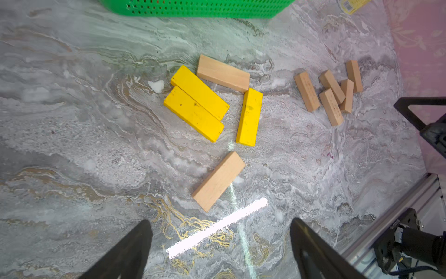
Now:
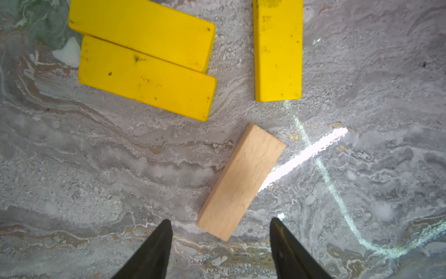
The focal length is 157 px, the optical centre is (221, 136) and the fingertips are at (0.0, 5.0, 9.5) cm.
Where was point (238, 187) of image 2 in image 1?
[219, 183]
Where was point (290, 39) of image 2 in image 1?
[254, 123]
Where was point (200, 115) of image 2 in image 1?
[214, 138]
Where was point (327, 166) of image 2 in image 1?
[259, 184]
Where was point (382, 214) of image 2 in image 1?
[279, 218]
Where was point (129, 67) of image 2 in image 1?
[191, 106]
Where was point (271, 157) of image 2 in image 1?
[237, 171]
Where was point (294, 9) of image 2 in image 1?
[257, 113]
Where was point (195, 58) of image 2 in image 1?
[219, 114]
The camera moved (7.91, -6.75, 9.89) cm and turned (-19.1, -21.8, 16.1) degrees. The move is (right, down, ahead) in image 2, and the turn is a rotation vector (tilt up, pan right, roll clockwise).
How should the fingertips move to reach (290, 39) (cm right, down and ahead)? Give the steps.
In image 1: (254, 123)
Lens distortion: small
Without the rotation = (254, 123) rotated by (19.1, 21.8, -16.1) degrees = (318, 37)
Disparity in x = 318 − 290 = 28 px
Pixels from centre = 318 − 221 = 97 px
Depth = (focal length × move right − pixels from centre × move ahead) ÷ disparity = (157 × 7.91 − 97 × 9.89) ÷ 28 = (1241.87 − 959.33) ÷ 28 = 282.54 ÷ 28 = 10.1 cm
Right of the camera ≈ 4.5 cm
Down from the camera ≈ -6.0 cm
From the fingertips = (right, down, depth) − fingertips = (4.5, -6.0, 10.1) − (0.0, 5.0, 9.5) = (4.5, -11.0, 0.6) cm
Between the fingers? no
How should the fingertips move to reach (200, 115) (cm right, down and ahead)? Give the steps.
In image 1: (214, 138)
Lens distortion: small
Without the rotation = (214, 138) rotated by (19.1, 21.8, -16.1) degrees = (270, 75)
Disparity in x = 270 − 200 = 70 px
Pixels from centre = 270 − 221 = 49 px
Depth = (focal length × move right − pixels from centre × move ahead) ÷ disparity = (157 × 7.91 − 49 × 9.89) ÷ 70 = (1241.87 − 484.61) ÷ 70 = 757.26 ÷ 70 = 10.8 cm
Right of the camera = (x − centre x) × depth ÷ focal length = (200 − 221) × 10.8 ÷ 157 = -1.4 cm
Down from the camera = (y − centre y) × depth ÷ focal length = (115 − 136) × 10.8 ÷ 157 = -1.4 cm
From the fingertips = (right, down, depth) − fingertips = (-1.4, -1.4, 10.8) − (0.0, 5.0, 9.5) = (-1.4, -6.4, 1.3) cm
Between the fingers? no
